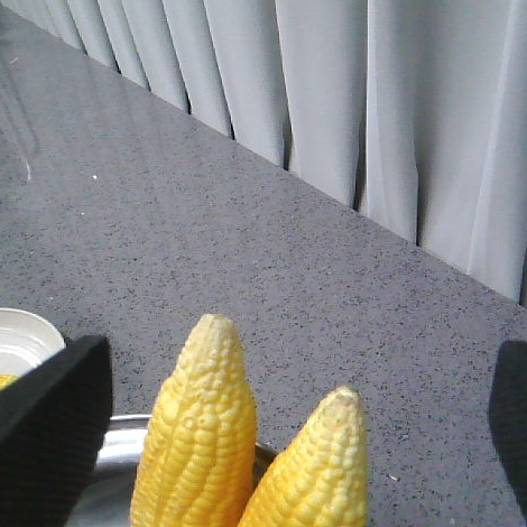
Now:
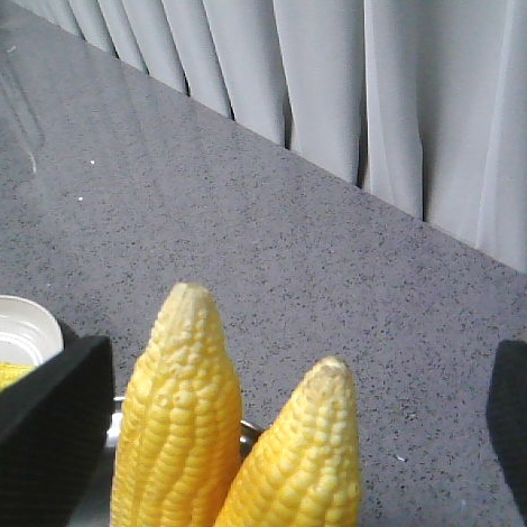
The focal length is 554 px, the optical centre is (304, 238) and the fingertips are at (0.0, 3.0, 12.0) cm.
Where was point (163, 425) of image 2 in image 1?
[187, 445]
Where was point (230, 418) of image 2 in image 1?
[247, 440]
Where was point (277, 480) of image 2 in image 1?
[294, 498]
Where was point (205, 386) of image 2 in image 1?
[227, 410]
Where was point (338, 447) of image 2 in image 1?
[349, 470]
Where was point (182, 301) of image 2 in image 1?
[209, 330]
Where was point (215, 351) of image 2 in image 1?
[237, 378]
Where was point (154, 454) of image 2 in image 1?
[177, 472]
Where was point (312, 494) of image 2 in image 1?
[326, 512]
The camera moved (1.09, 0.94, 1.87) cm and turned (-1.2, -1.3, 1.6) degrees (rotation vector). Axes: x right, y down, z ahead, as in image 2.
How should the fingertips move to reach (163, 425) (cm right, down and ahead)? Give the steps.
In image 1: (187, 445)
Lens distortion: small
With the camera's turn undone = (187, 445) rotated by (1.2, 1.3, -1.6) degrees = (206, 434)
Shift in x = 206 − 163 = 43 px
Pixels from centre = 206 − 304 = -98 px
Depth = (focal length × move right − pixels from centre × move ahead) / shift = (554 × 1.09 − (-98) × 1.87) / 43 = (603.86 − (-183.26)) / 43 = 787.12 / 43 = 18.3 cm
Right of the camera = (x − centre x) × depth / focal length = (163 − 304) × 18.3 / 554 = -4.7 cm
Down from the camera = (y − centre y) × depth / focal length = (425 − 238) × 18.3 / 554 = 6.2 cm
From the fingertips = (right, down, depth) − fingertips = (-4.7, 6.2, 18.3) − (0.0, 3.0, 12.0) = (-4.7, 3.2, 6.3) cm
If I closed now, would that point be between the fingertips? no
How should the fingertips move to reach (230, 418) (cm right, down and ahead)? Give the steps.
In image 1: (247, 440)
Lens distortion: small
With the camera's turn undone = (247, 440) rotated by (1.2, 1.3, -1.6) degrees = (265, 428)
Shift in x = 265 − 230 = 35 px
Pixels from centre = 265 − 304 = -39 px
Depth = (focal length × move right − pixels from centre × move ahead) / shift = (554 × 1.09 − (-39) × 1.87) / 35 = (603.86 − (-72.93)) / 35 = 676.79 / 35 = 19.3 cm
Right of the camera = (x − centre x) × depth / focal length = (230 − 304) × 19.3 / 554 = -2.6 cm
Down from the camera = (y − centre y) × depth / focal length = (418 − 238) × 19.3 / 554 = 6.3 cm
From the fingertips = (right, down, depth) − fingertips = (-2.6, 6.3, 19.3) − (0.0, 3.0, 12.0) = (-2.6, 3.3, 7.3) cm
If I closed now, would that point be between the fingertips? no
